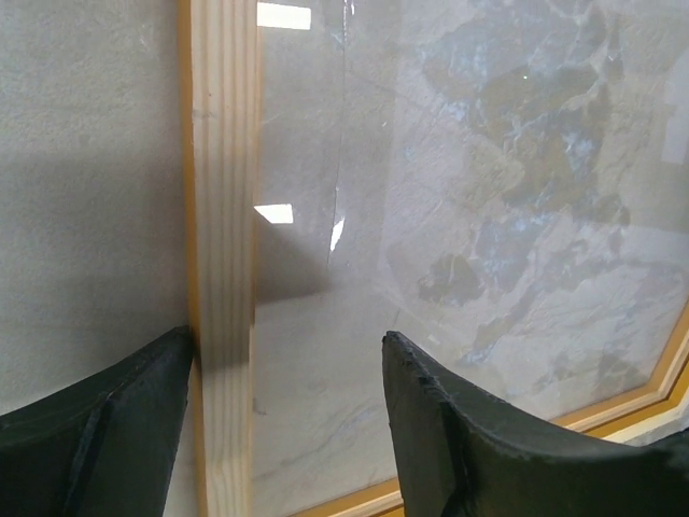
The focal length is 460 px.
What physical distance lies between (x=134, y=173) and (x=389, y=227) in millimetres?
87

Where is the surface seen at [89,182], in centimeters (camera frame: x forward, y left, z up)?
(11.4, 6.6, 2.0)

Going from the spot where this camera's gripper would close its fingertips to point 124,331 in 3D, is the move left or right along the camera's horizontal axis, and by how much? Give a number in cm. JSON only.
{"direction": "left", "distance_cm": 4.9}

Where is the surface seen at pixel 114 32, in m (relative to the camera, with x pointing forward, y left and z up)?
(0.104, 0.054, 0.053)

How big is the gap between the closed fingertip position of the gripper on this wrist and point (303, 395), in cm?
4.6

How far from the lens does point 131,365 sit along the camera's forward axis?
0.103 metres

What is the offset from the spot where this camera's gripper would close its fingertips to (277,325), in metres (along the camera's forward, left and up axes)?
(0.015, 0.006, 0.002)

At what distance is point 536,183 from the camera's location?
0.639ft

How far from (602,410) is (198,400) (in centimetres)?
28.0

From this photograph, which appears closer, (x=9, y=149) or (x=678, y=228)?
(x=9, y=149)

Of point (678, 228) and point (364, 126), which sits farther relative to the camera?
point (678, 228)

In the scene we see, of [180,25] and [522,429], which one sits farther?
[180,25]

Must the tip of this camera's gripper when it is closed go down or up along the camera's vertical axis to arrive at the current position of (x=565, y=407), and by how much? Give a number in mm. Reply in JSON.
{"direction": "down", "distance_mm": 67}

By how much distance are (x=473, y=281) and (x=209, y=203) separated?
12.2 cm

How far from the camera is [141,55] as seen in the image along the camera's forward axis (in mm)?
109

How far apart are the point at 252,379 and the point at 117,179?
0.279ft

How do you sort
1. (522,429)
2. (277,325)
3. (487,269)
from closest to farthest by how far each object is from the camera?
(522,429) < (277,325) < (487,269)

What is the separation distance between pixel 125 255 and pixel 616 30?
0.192 meters

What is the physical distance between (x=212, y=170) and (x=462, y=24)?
91 mm

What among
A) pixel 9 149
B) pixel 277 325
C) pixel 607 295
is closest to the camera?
pixel 9 149

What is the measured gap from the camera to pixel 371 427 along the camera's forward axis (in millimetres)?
212

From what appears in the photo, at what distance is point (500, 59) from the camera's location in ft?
0.525

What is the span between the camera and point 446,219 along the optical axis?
0.179 m

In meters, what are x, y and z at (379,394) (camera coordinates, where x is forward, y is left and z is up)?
(0.204, -0.015, -0.060)

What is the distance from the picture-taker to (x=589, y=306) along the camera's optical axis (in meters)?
0.256

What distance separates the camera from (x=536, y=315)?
23.6 centimetres

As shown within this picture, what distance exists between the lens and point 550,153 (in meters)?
0.191
